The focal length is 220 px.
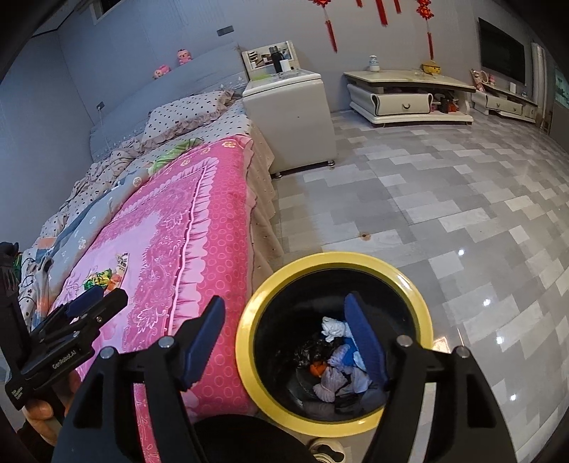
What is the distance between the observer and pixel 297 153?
4.125ft

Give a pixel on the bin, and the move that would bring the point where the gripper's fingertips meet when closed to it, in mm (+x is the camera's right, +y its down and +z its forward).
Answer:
(270, 285), offset (-22, 29, 204)

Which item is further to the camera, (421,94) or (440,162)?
(421,94)

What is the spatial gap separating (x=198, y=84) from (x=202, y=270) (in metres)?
1.94

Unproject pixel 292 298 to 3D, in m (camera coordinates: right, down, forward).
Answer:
(0.015, 0.094, 0.364)

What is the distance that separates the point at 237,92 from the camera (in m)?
1.52

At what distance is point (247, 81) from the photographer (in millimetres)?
1480

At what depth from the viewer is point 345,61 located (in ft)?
5.26

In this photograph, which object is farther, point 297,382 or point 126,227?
point 126,227

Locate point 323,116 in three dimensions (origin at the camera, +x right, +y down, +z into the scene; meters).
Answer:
(0.225, -0.719, 1.085)

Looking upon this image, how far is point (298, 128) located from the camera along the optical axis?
113.2 centimetres

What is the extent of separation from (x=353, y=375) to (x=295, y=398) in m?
0.15

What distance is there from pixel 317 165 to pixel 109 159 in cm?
176.5

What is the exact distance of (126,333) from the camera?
277 mm

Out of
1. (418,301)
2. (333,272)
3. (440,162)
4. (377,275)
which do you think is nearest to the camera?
(418,301)

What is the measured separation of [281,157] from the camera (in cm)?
127.1

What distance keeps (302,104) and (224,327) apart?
1163mm

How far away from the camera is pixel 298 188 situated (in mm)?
1263
